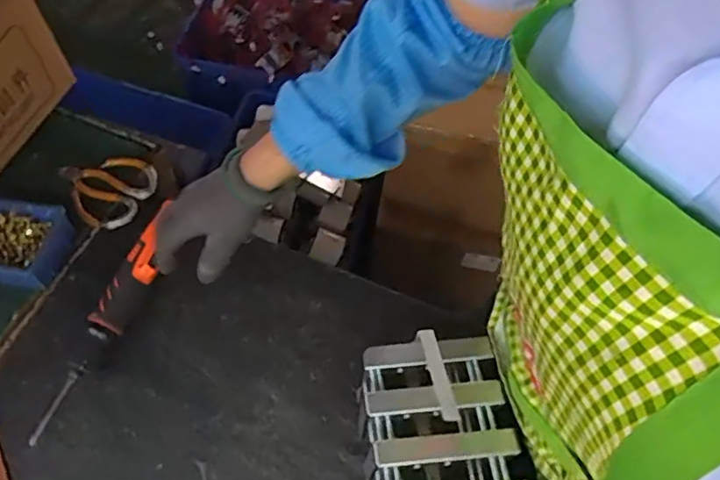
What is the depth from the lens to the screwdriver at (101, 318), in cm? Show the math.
Edge pixels: (155, 247), (28, 445)
Physical size across the line of sight ≈ 26.5 cm
Apparent size = √((155 - 28)² + (445 - 247)²) = 235 px
Focal length ≈ 560 px
Depth = focal length × physical size / apparent size = 560 × 26.5 / 235 = 63.1 cm
